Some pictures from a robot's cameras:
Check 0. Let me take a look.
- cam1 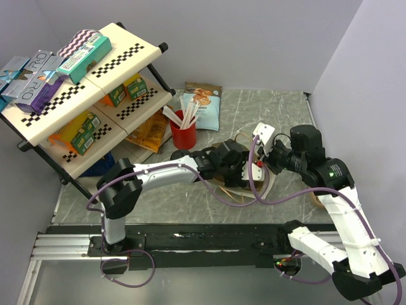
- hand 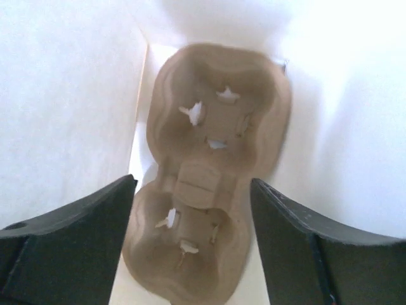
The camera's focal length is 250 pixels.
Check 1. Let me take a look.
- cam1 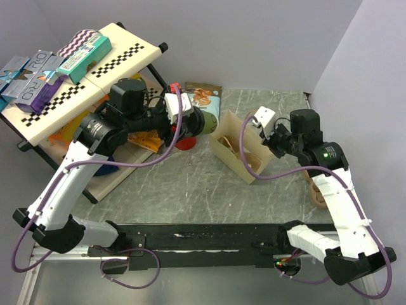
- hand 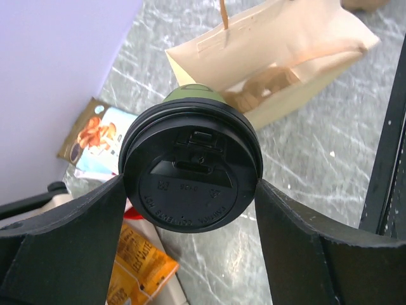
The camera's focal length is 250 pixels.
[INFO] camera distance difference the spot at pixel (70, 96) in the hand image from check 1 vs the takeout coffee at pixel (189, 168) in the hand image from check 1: 0.523 m
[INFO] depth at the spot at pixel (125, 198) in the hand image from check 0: 0.134 m
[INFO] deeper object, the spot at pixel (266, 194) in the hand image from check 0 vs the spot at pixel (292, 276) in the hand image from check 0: The spot at pixel (266, 194) in the hand image from check 0
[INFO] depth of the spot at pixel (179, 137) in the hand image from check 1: 0.128 m
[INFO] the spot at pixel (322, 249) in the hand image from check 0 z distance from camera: 0.064 m
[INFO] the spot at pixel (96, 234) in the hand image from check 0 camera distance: 0.098 m
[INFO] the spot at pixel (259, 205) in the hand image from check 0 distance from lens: 0.130 m
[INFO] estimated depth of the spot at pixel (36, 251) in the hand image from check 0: 0.063 m
